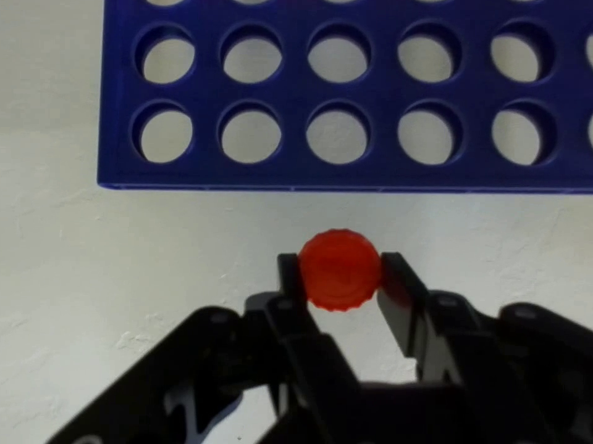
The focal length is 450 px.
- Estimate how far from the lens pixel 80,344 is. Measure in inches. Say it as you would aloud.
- Twelve inches.
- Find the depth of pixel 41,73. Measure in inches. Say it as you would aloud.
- Twelve inches.
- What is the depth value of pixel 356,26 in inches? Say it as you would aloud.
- Seven inches.
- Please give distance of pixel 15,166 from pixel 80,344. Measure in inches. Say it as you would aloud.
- Five inches.
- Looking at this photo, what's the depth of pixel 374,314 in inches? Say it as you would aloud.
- Thirteen inches.
